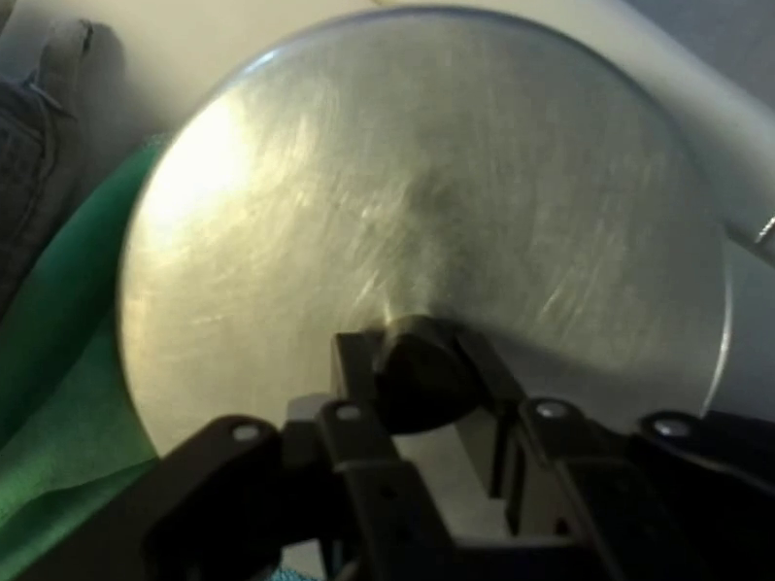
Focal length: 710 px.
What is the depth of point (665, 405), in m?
0.178
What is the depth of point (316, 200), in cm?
16.4
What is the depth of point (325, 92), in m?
0.158
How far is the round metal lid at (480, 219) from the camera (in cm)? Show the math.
Physical size ≈ 13.7 cm
Opposite edges: (128, 237), (712, 208)
Size in the image = √((712 − 128)² + (237 − 208)²) = 585 px
Distance = focal length × physical size / size in the image = 710 × 13.7 / 585 = 16.6 cm
